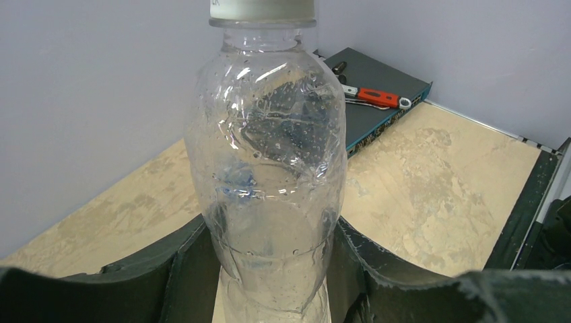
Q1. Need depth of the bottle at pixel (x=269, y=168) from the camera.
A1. Looks like 8.4 cm.

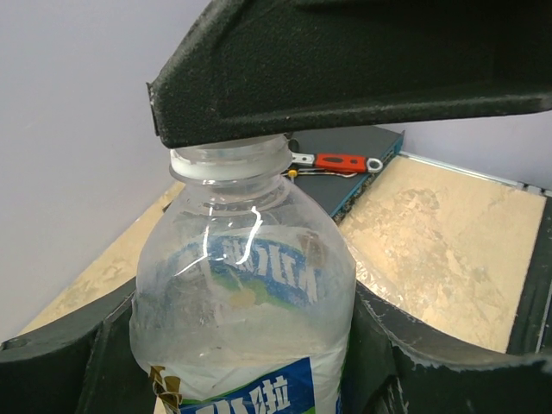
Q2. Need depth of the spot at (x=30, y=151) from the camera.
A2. Looks like 57.6 cm.

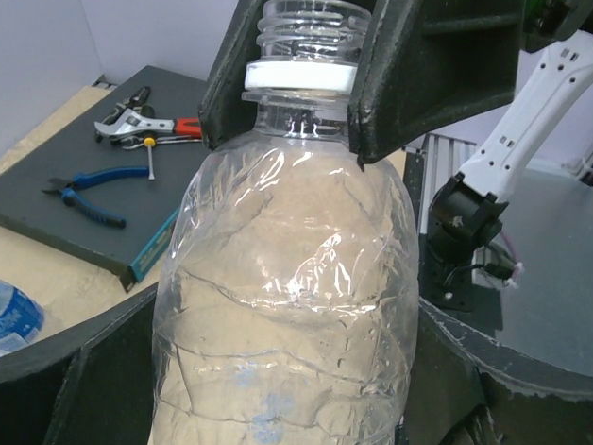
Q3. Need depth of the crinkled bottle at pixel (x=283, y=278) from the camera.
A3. Looks like 8.5 cm.

